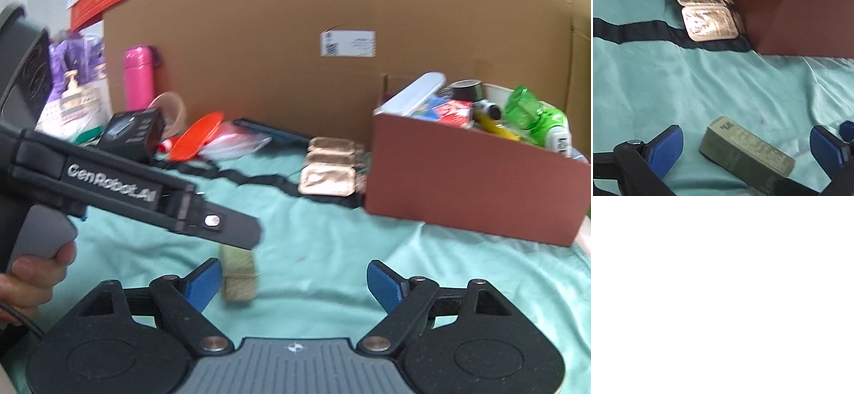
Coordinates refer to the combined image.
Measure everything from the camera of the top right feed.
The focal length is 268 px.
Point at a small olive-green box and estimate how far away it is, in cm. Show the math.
Location: (747, 156)
Opposite edges: (705, 130), (781, 179)
Size in pixels = √((781 - 705)² + (179 - 130)²) = 90 px
True size ≈ 5.3 cm
Distance from the camera = focal length · true size / size in pixels = 268 · 5.3 / 90 = 15.8 cm
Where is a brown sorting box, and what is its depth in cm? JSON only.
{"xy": [808, 15], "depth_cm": 28.1}
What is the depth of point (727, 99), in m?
0.223
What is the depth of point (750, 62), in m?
0.275
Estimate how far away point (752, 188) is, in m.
0.159
